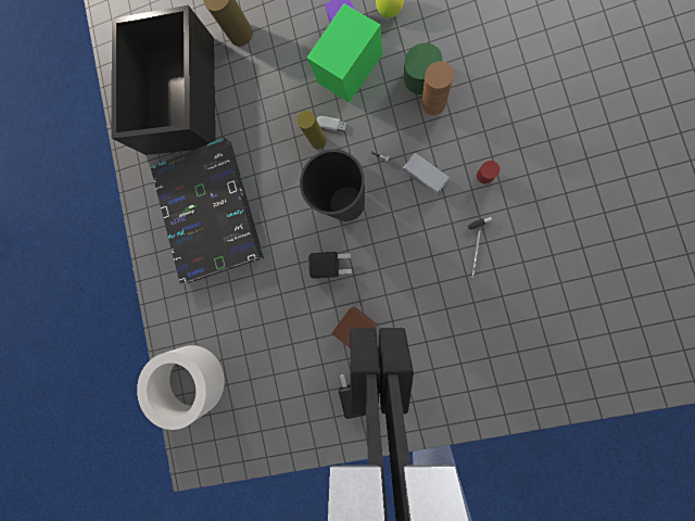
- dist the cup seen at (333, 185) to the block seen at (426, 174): 128 millimetres.
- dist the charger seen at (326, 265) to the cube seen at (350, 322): 87 millimetres.
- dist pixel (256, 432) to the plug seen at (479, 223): 437 millimetres.
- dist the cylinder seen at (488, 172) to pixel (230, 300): 409 millimetres.
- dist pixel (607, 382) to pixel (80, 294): 1782 millimetres.
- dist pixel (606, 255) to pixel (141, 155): 702 millimetres.
